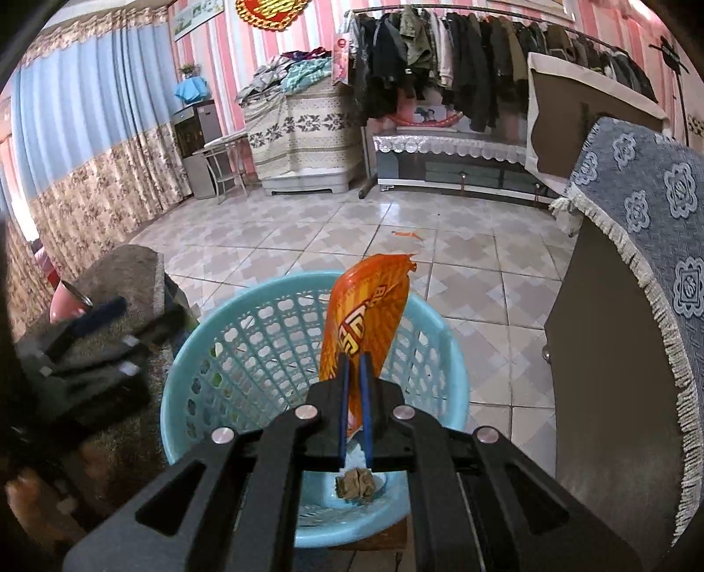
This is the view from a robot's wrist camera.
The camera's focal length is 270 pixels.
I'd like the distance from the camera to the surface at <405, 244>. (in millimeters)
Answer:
1246 millimeters.
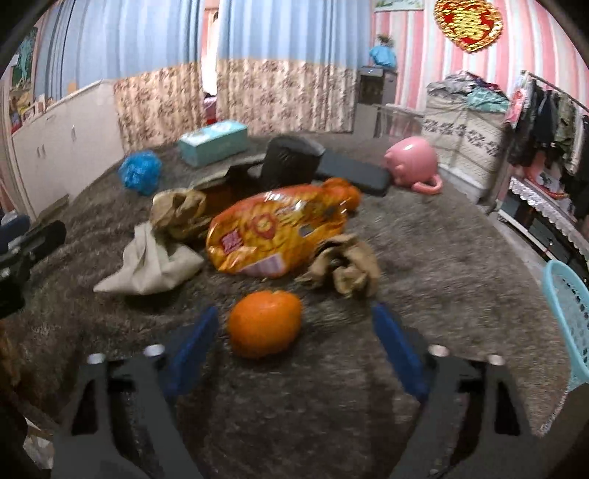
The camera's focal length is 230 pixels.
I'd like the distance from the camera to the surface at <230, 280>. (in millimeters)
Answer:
166 millimeters.
